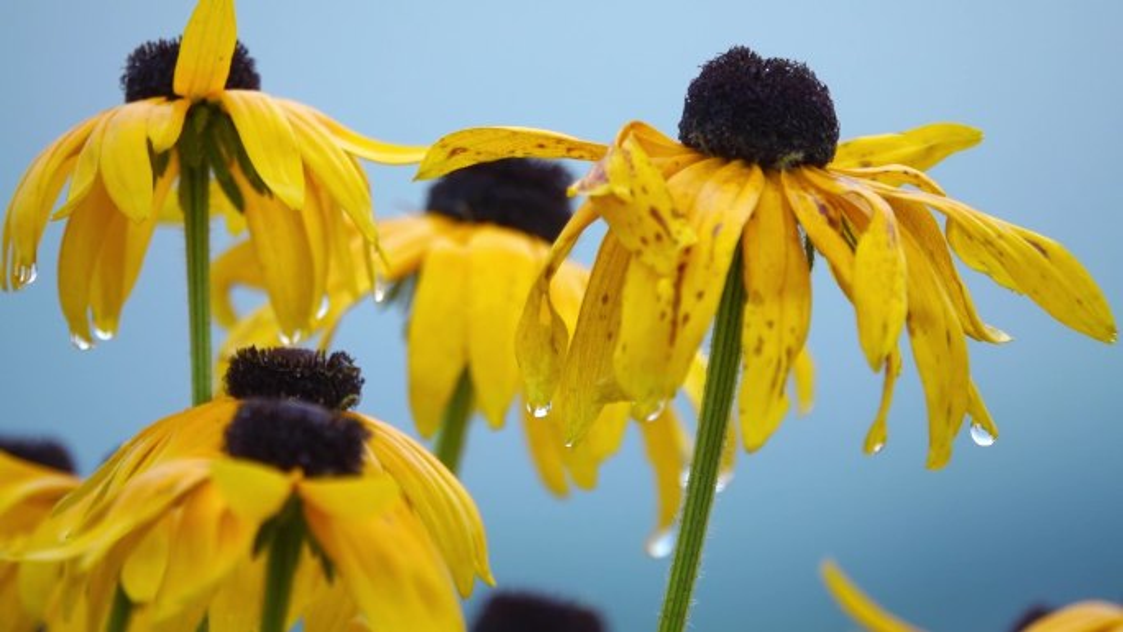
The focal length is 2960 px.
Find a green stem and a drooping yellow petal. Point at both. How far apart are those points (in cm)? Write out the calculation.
Green stem: at (197, 278), depth ≈ 35.5 cm
Drooping yellow petal: at (770, 314), depth ≈ 30.4 cm
Difference in the image plane ≈ 6.5 cm
Depth difference = 35.5 − 30.4 = 5.1 cm
Total distance = √(difference in the image plane² + depth difference²) = √(6.5² + 5.1²) = 8.3 cm
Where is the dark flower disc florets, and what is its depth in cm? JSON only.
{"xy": [759, 112], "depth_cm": 34.1}
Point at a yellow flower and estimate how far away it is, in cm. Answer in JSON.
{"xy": [774, 215], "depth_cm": 32.0}
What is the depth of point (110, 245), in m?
0.379
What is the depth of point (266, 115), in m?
0.362
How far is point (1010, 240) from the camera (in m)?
0.322
